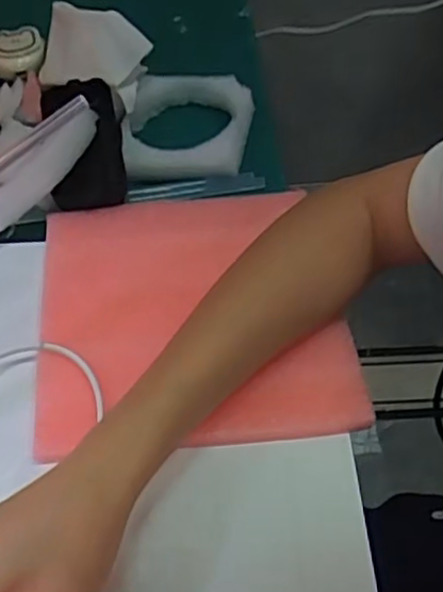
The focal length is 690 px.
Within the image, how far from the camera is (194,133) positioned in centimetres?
54.8

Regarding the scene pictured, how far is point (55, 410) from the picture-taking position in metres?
0.361

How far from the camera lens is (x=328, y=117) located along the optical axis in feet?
4.428

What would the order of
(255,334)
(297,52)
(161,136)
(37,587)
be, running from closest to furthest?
(37,587)
(255,334)
(161,136)
(297,52)

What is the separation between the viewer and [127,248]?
0.431 metres

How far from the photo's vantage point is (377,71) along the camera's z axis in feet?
4.235

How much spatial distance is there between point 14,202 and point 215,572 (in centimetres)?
25.0

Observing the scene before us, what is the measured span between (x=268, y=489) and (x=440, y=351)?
101.4 cm

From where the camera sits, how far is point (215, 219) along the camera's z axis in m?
0.443

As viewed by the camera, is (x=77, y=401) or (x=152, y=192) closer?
(x=77, y=401)

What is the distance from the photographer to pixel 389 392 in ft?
4.170

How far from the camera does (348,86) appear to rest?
4.223 ft

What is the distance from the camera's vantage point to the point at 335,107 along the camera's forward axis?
4.365 ft

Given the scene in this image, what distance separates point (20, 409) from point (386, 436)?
3.099 feet

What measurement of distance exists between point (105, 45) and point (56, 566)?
0.385 meters

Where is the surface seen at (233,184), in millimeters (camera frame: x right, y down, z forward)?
(8, -77, 486)

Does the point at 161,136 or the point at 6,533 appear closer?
the point at 6,533

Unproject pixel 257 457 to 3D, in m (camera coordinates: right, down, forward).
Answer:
(0.018, 0.084, 0.361)

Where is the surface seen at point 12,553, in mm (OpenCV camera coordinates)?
(-79, 97, 253)

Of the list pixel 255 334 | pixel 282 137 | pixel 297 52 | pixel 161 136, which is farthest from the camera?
pixel 282 137

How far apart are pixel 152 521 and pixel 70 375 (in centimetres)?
9.2

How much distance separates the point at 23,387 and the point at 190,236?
0.137m

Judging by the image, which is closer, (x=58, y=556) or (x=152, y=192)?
(x=58, y=556)
